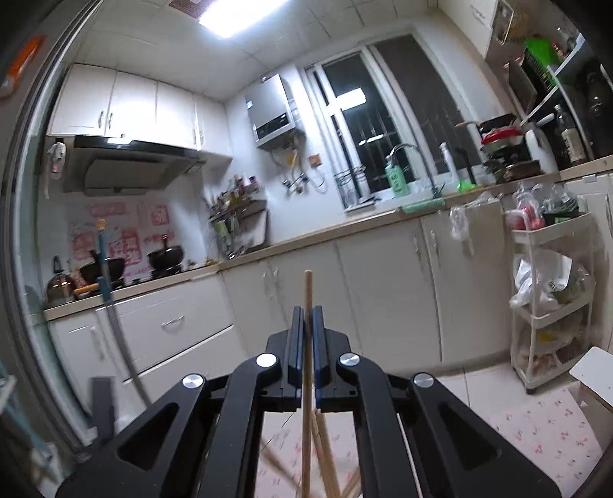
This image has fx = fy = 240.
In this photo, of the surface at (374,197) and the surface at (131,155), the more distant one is the surface at (374,197).
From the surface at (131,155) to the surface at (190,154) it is 0.44 m.
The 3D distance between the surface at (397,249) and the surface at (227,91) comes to 1.98 m.
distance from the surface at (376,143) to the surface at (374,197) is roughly 0.44 m
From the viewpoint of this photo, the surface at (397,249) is 0.90 m away.
